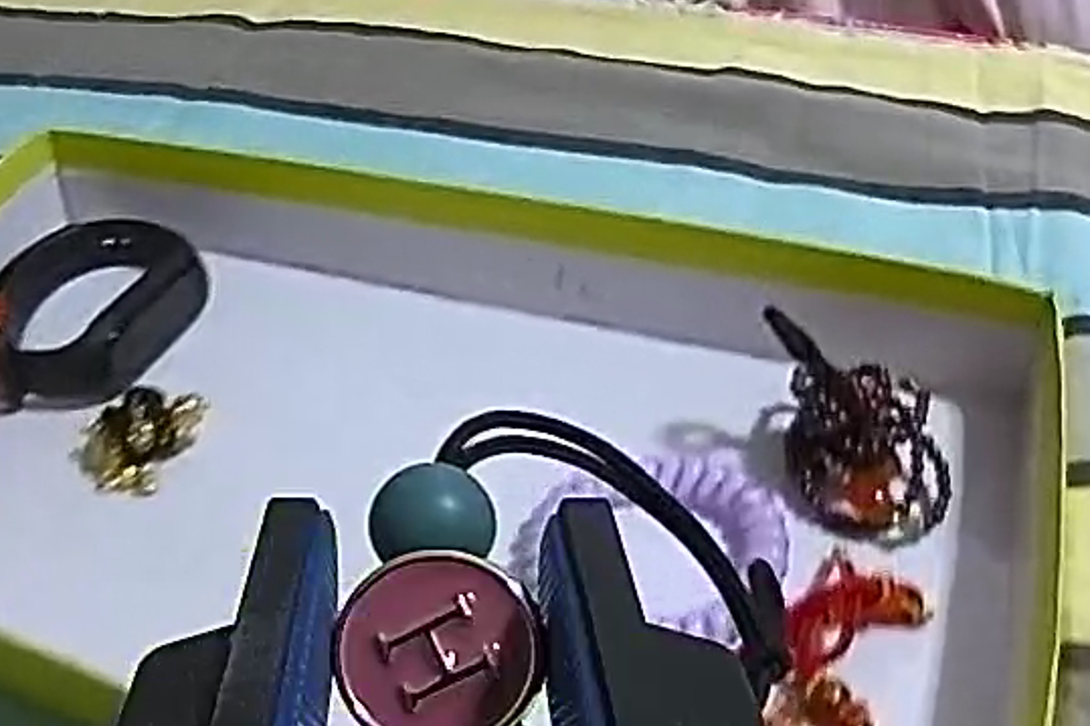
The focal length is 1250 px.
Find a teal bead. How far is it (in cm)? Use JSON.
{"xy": [429, 508], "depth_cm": 12.3}
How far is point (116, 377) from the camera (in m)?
0.295
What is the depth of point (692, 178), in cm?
35.7
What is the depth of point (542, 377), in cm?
29.5
